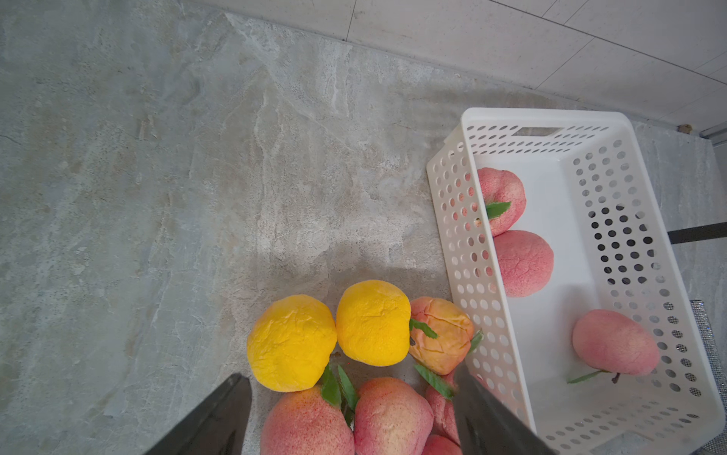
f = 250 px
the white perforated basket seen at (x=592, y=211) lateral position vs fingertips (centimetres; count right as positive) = 32.7
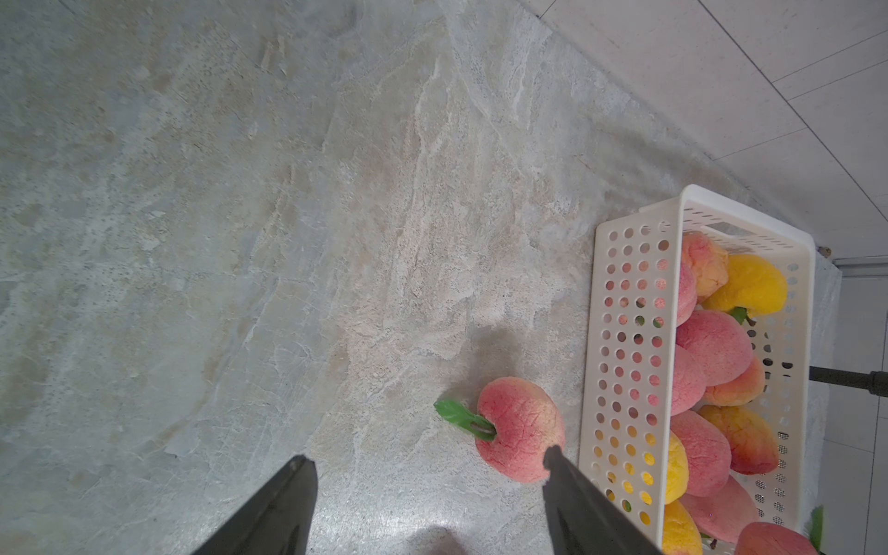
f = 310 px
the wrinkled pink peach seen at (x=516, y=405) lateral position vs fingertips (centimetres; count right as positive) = 5.7
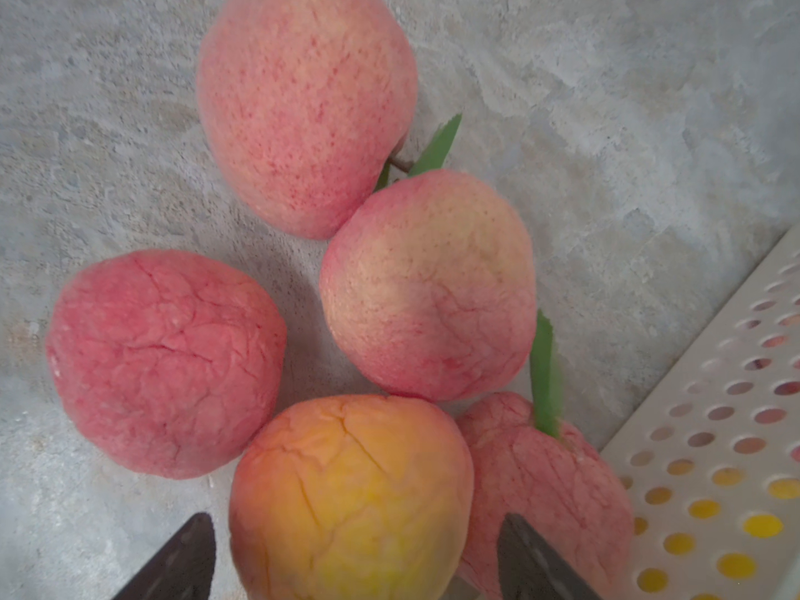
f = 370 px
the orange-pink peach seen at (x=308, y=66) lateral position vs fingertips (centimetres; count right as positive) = -1.3
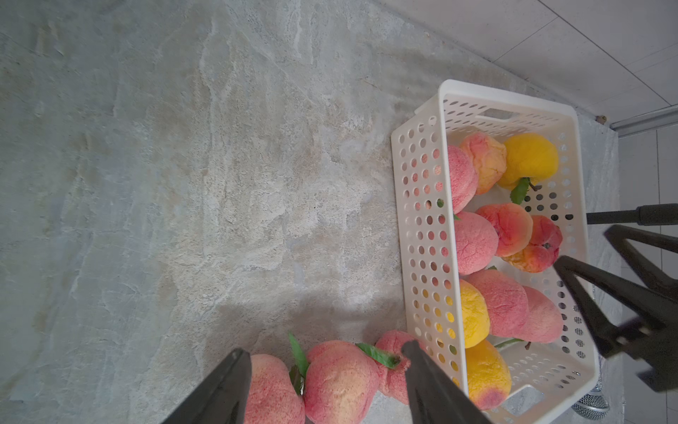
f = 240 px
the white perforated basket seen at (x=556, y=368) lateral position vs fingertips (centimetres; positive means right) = 30.6
